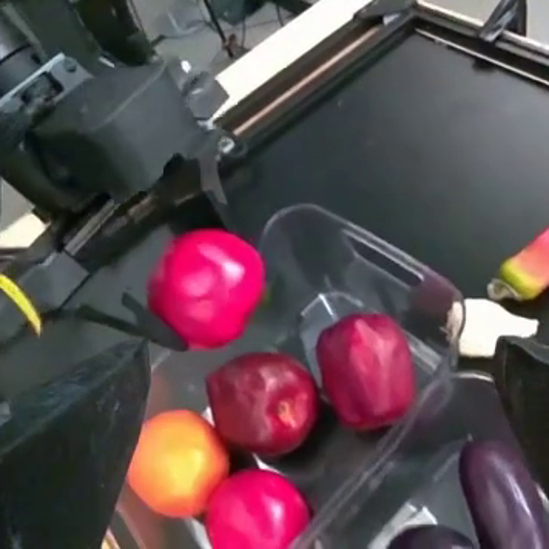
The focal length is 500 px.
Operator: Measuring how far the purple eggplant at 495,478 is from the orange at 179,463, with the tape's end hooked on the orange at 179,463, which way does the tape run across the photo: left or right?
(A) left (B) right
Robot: (B) right
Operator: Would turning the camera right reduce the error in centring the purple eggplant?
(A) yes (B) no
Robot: (A) yes
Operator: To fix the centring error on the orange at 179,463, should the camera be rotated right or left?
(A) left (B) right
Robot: (A) left
